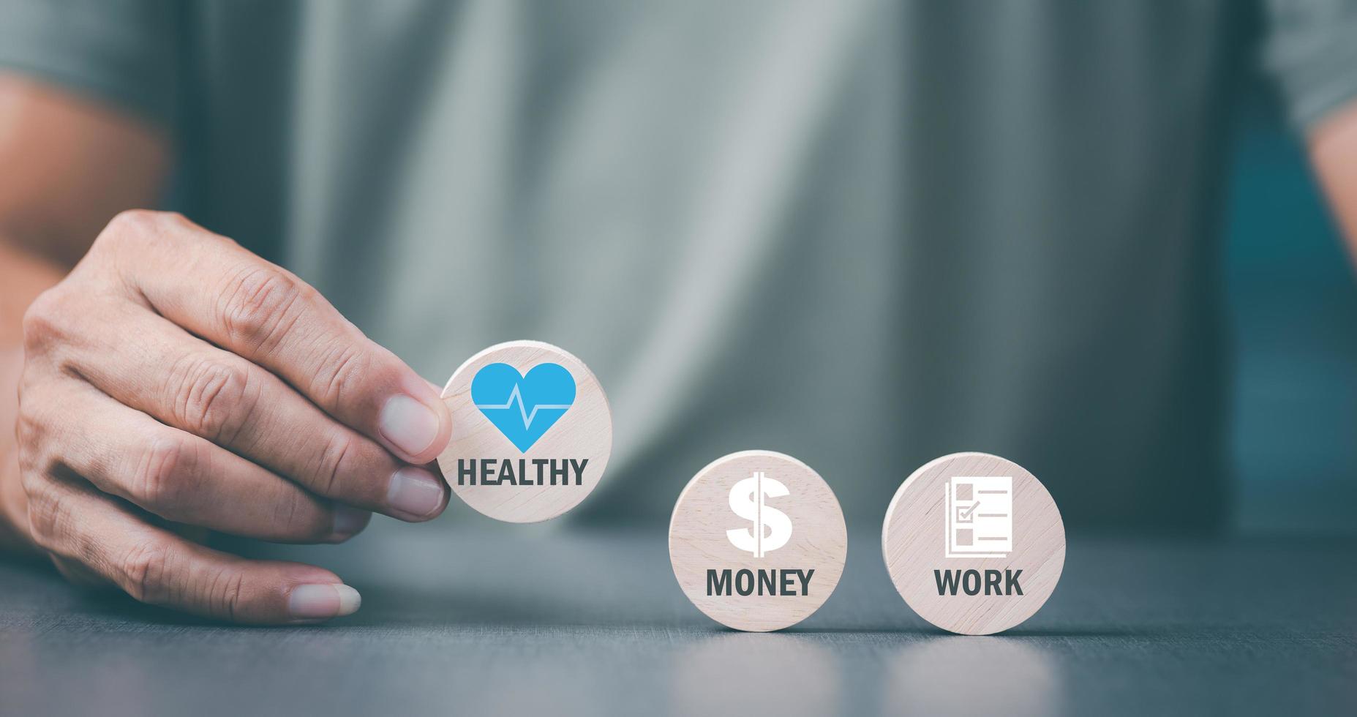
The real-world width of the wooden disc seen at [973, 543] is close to 3.9 centimetres.
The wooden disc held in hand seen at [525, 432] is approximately 4.0 centimetres in width.
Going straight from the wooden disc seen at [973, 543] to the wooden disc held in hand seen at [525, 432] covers 10.0 centimetres.
